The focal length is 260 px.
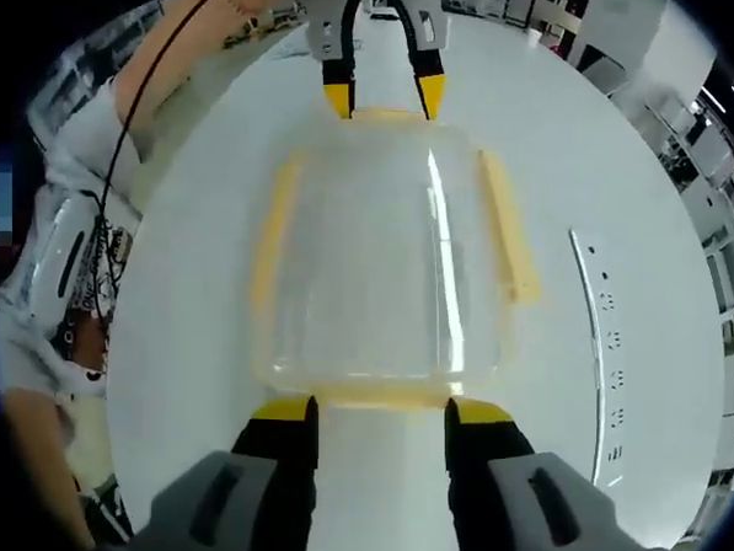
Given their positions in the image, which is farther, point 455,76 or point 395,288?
point 455,76

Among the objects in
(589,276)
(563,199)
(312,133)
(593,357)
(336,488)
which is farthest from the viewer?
(312,133)

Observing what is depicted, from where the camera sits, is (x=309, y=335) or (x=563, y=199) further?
(x=563, y=199)

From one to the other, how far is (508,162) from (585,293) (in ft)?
0.595

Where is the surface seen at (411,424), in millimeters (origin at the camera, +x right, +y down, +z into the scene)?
(31, 110, 166)

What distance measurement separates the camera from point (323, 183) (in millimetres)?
259

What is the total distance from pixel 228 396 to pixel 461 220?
26.4 centimetres

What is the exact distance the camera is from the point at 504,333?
189 millimetres

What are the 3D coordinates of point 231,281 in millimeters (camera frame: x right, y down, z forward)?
(-127, 4, 221)

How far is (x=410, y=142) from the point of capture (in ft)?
0.928

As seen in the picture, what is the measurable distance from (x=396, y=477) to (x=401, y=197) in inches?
9.75

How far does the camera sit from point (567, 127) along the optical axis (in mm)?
319

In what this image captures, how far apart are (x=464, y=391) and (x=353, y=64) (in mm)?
269

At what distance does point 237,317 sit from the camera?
206 mm

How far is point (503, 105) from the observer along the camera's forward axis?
0.331m

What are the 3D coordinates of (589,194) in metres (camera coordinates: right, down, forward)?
(0.307, -0.118, 0.249)

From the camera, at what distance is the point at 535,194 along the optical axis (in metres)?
0.246

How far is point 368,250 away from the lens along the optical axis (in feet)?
0.737

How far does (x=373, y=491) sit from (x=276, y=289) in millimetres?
184

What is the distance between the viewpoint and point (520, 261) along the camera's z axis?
0.702 ft

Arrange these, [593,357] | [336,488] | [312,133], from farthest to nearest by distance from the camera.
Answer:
[312,133]
[593,357]
[336,488]

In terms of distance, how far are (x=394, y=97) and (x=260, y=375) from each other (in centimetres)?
40.4

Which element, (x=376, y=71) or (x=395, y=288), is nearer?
(x=395, y=288)
